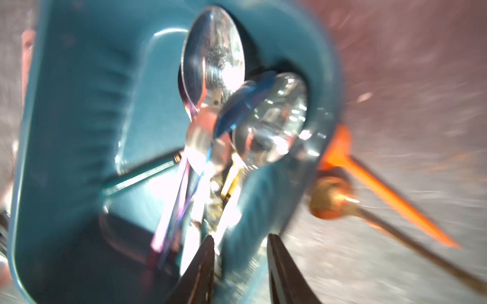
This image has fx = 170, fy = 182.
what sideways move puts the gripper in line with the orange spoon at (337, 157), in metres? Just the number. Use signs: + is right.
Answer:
0.084
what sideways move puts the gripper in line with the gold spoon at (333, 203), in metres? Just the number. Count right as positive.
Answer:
0.076
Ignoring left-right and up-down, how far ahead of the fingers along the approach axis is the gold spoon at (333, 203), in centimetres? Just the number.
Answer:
4.5
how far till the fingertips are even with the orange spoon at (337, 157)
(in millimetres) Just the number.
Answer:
69
